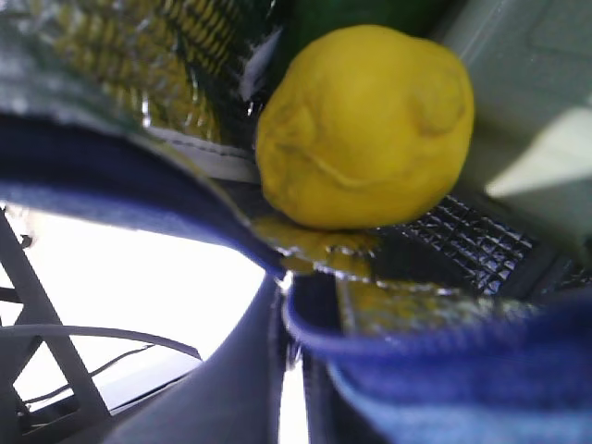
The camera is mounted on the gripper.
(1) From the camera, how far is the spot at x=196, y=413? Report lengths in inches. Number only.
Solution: 2.4
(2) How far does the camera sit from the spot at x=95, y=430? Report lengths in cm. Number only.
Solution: 43.3
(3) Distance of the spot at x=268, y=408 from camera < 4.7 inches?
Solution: yes
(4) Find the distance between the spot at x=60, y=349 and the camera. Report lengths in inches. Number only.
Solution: 15.8
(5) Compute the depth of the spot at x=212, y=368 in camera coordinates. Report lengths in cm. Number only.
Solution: 7.5
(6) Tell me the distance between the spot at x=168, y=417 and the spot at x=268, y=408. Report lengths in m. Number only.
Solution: 0.013
